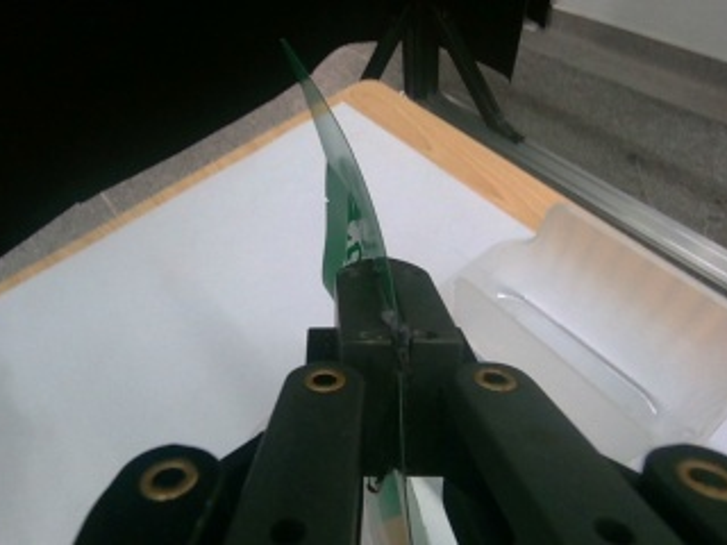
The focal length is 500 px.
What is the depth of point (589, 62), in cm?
154.1
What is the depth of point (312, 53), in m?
1.47
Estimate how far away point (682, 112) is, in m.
1.36
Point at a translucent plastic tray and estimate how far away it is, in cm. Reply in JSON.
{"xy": [609, 325], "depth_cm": 30.1}
